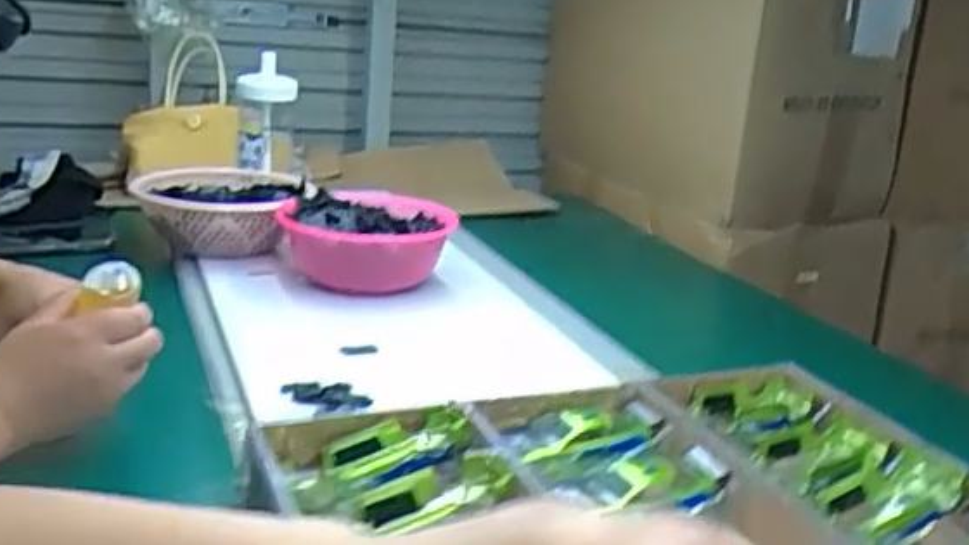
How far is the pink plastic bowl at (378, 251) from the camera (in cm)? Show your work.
Endpoints: (278, 226), (459, 226)
True size ≈ 20.6 cm
Size in the image = 459 − 278 = 181 px
Focal length ≈ 970 px
Distance from the camera = focal length × true size ÷ size in the image = 970 × 20.6 ÷ 181 = 110.4 cm
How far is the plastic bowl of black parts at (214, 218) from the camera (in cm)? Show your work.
Endpoints: (127, 183), (298, 183)
True size ≈ 20.4 cm
Size in the image = 298 − 127 = 171 px
Distance from the camera = focal length × true size ÷ size in the image = 970 × 20.4 ÷ 171 = 115.7 cm
